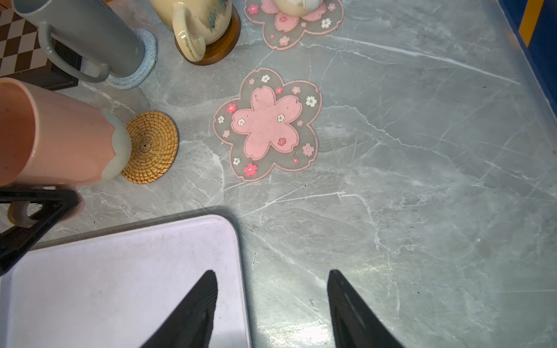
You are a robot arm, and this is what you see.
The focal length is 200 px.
Operator: If each half of the frame held a separate inventory, which half's inventory, right or left, would contain the rattan coaster @ [151, 128]?
Robot: Left.
Operator: Hooking the rattan coaster @ [151, 128] and towing it rightward across the picture would take it which way, toward the centre or away from the centre?
Robot: Toward the centre.
